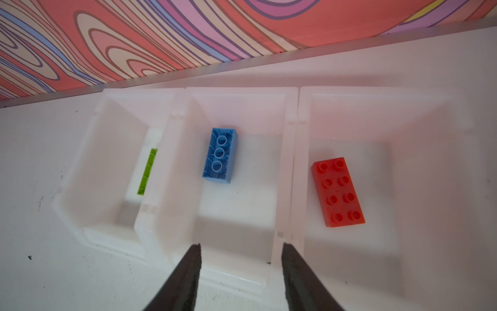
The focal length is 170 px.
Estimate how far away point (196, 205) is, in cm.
21.8
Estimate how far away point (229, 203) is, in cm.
21.8
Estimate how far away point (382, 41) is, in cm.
26.4
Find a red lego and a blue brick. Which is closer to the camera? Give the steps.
Red lego: pixel (340, 207), depth ≈ 17.2 cm
Blue brick: pixel (218, 170), depth ≈ 21.1 cm
Depths: 17.2 < 21.1
Answer: red lego
